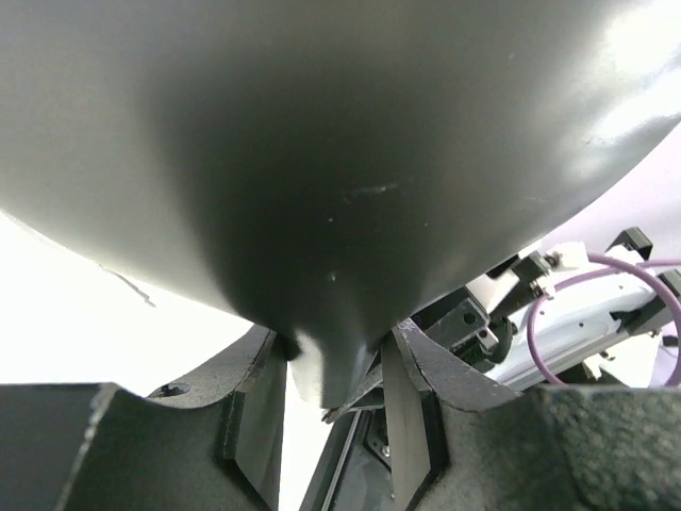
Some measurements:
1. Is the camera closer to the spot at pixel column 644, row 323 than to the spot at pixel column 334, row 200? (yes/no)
No.
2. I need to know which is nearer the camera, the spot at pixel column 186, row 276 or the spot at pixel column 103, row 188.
The spot at pixel column 103, row 188 is closest.
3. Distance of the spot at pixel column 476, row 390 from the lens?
Its depth is about 76 mm.
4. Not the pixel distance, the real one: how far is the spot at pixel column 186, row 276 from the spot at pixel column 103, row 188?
Best guess: 26 mm.
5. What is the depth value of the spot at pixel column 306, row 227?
Around 74 mm.
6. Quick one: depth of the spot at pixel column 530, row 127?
It's 63 mm away.
